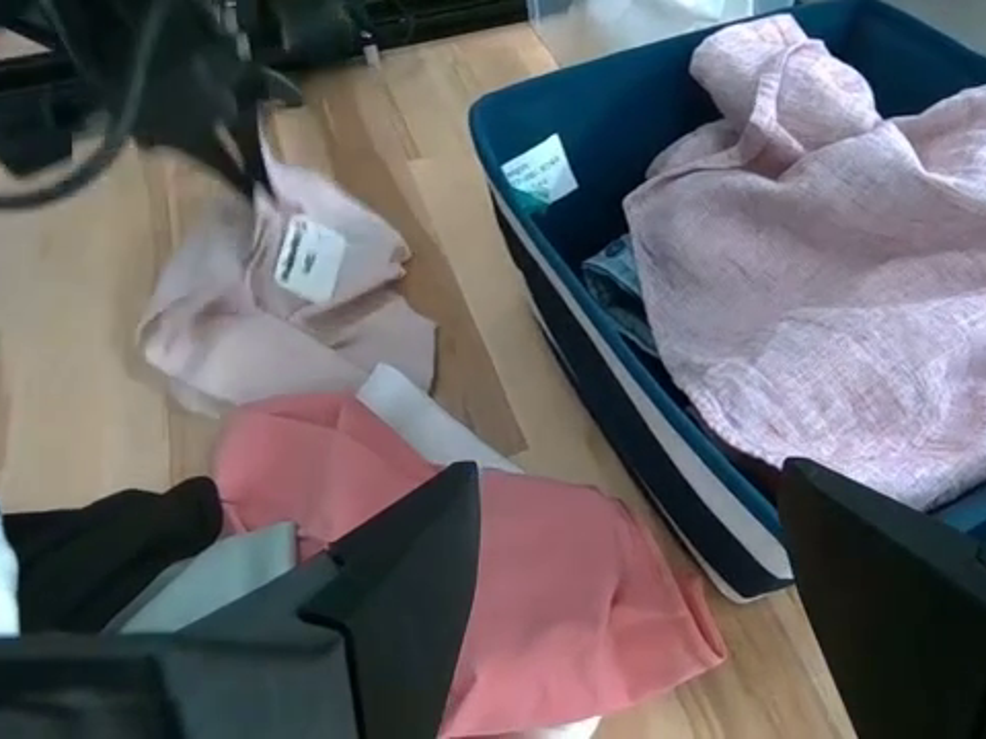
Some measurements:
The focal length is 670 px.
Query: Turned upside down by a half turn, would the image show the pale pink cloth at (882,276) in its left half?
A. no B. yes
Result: B
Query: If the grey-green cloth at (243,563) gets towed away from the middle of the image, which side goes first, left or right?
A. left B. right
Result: A
